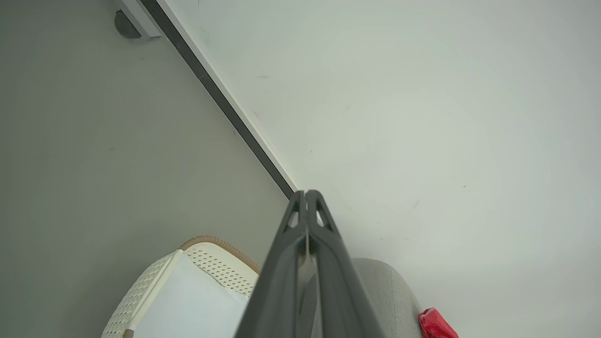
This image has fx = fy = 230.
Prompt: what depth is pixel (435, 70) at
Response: 58.4 cm

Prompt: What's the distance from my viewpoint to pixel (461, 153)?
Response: 68.8 cm

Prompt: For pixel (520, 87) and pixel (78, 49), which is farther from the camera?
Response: Pixel (520, 87)

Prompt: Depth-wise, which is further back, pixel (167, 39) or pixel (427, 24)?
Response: Pixel (167, 39)

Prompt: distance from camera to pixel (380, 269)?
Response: 68.6 cm

